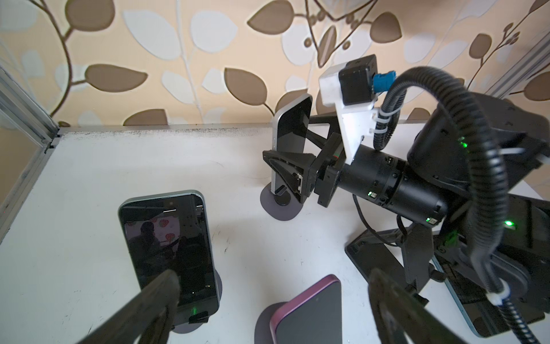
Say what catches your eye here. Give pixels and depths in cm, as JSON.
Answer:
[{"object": "silver phone", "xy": [293, 131], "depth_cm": 25.5}, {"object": "green-edged phone", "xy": [170, 253], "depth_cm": 18.7}, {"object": "purple-edged phone", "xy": [309, 310], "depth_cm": 16.1}]

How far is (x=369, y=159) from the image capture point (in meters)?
0.212

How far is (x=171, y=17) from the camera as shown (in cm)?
31.9

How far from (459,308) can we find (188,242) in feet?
1.422

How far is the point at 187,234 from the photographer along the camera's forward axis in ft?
0.616

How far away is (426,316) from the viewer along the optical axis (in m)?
0.065

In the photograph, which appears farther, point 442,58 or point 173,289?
point 442,58

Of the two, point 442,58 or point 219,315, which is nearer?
point 219,315

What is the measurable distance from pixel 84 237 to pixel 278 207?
312mm

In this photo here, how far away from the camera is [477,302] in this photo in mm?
317

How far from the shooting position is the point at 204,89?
16.68 inches

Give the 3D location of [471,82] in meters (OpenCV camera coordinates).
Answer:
(0.578, -0.244, 0.563)

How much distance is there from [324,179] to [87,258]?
357mm

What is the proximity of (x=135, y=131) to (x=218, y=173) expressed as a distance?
213mm

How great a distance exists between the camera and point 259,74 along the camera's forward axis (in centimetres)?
42.2

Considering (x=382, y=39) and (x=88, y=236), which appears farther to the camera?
(x=382, y=39)

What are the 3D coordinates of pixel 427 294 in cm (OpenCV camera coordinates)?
(25.6, 19.3, 32.0)

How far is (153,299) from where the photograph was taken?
0.076 m
